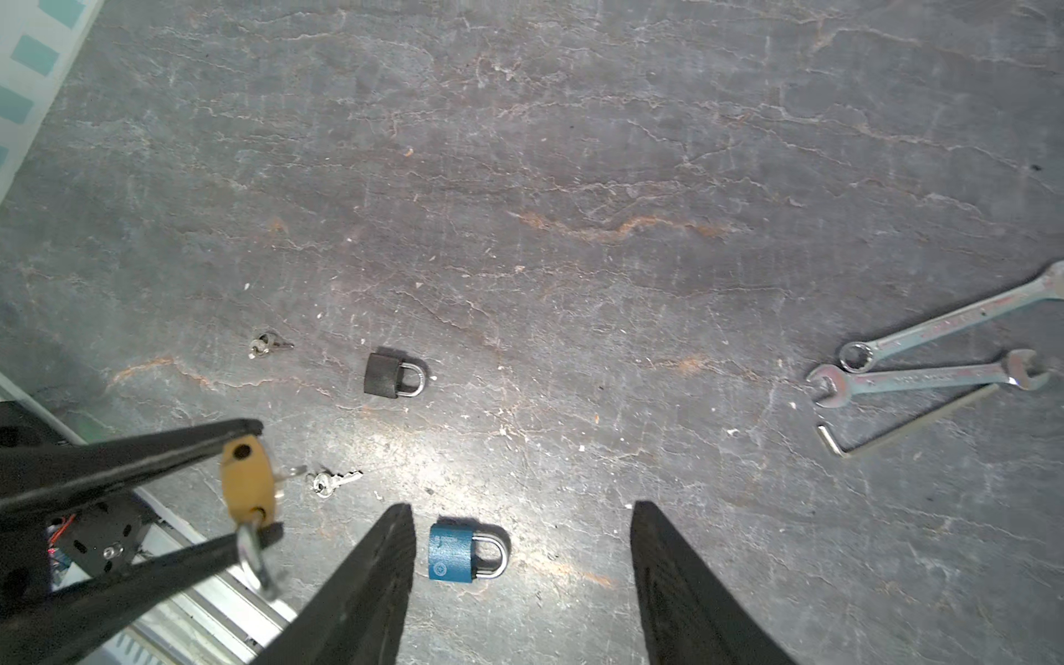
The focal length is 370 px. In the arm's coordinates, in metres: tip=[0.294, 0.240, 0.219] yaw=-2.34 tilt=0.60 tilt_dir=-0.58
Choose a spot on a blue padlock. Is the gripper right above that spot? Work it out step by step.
Blue padlock: pixel (452, 538)
Spot straight below the gripper: (553, 417)
Error right in the picture ≈ -0.079 m
Error up in the picture ≈ -0.086 m
Picture right, in the arm's axes = (cos(yaw), sin(yaw)) = (cos(-2.34), sin(-2.34)) = (-0.696, -0.718)
Picture up, in the arm's axes = (-sin(yaw), cos(yaw)) = (0.718, -0.696)
Move = error right × picture right + error up × picture up = -0.079 × (-0.696, -0.718) + (-0.086) × (0.718, -0.696) = (-0.007, 0.117) m
Target = tip + move = (0.294, 0.240) + (-0.007, 0.117) = (0.287, 0.357) m
Length of the move = √((-0.007)² + 0.117²) = 0.117 m
Lined up (within 0.02 m)? 0.117 ≥ 0.02, so no
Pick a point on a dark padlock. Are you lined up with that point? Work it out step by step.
Dark padlock: pixel (385, 368)
Spot straight below the gripper: (553, 417)
Error right in the picture ≈ -0.138 m
Error up in the picture ≈ 0.038 m
Picture right, in the arm's axes = (cos(yaw), sin(yaw)) = (cos(-2.34), sin(-2.34)) = (-0.696, -0.718)
Picture up, in the arm's axes = (-sin(yaw), cos(yaw)) = (0.718, -0.696)
Move = error right × picture right + error up × picture up = -0.138 × (-0.696, -0.718) + 0.038 × (0.718, -0.696) = (0.123, 0.073) m
Target = tip + move = (0.294, 0.240) + (0.123, 0.073) = (0.417, 0.313) m
Length of the move = √(0.123² + 0.073²) = 0.143 m
Lined up (within 0.02 m)? 0.143 ≥ 0.02, so no
